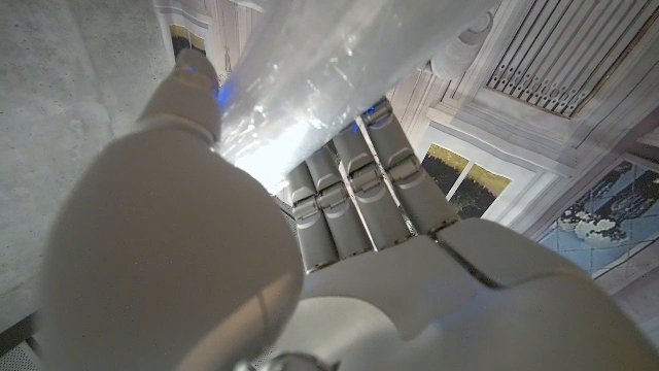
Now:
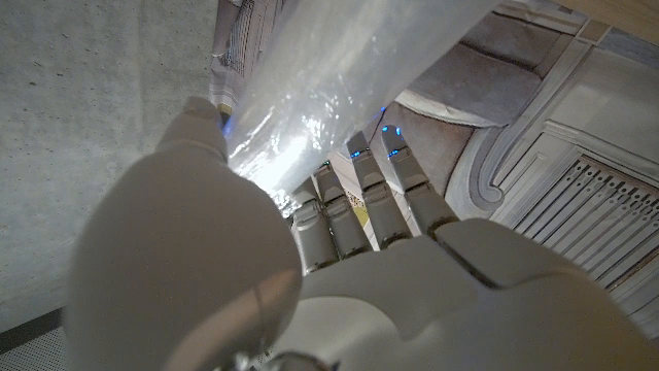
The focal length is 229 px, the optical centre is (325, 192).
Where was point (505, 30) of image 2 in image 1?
out of view
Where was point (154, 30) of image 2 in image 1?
out of view
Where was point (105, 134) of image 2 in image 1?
[54, 85]
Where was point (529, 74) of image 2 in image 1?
out of view
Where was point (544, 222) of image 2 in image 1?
[533, 33]
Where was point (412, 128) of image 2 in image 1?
out of view
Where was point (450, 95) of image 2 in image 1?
out of view
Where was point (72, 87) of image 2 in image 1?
out of view
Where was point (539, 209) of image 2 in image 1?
[528, 20]
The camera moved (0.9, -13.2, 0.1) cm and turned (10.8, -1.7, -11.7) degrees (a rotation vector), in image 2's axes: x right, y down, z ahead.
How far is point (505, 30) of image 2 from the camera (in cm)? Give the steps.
In image 1: out of view, so can't triangulate
Estimated depth ≈ 35.6 cm
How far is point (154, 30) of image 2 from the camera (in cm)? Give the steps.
In image 1: out of view, so can't triangulate
Estimated depth ≈ 68.2 cm
